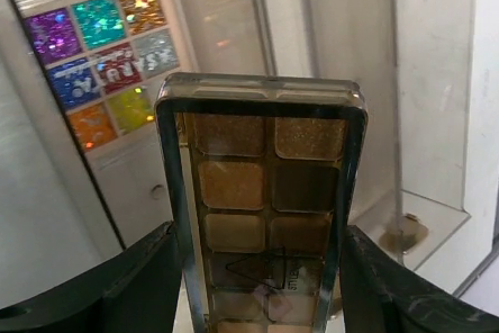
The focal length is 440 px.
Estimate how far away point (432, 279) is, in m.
0.492
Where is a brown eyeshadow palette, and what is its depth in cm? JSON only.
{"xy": [261, 151], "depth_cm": 11.6}
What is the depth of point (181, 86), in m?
0.105
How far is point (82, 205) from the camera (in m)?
0.200
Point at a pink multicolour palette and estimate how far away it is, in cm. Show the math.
Position in the image: (101, 46)
Endpoints: (50, 86), (173, 46)
Span in the image = √((173 − 50)² + (86 − 46)²) = 129 px
True span ≈ 5.6 cm
Depth = focal length × true span / span in the image = 440 × 5.6 / 129 = 19.1 cm
